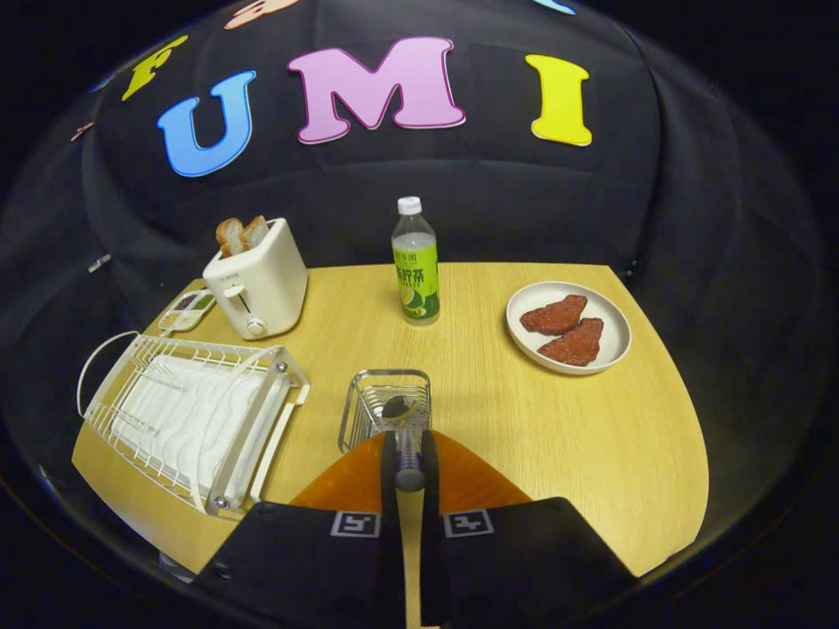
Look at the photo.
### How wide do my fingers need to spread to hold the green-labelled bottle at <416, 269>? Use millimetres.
57 mm.

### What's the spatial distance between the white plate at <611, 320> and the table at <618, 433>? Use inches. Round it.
8 in.

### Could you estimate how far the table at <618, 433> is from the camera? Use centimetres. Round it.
25 cm.

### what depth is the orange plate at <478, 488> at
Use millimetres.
84 mm.

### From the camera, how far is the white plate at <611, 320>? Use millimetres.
383 mm.

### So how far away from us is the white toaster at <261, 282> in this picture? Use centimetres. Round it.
39 cm.

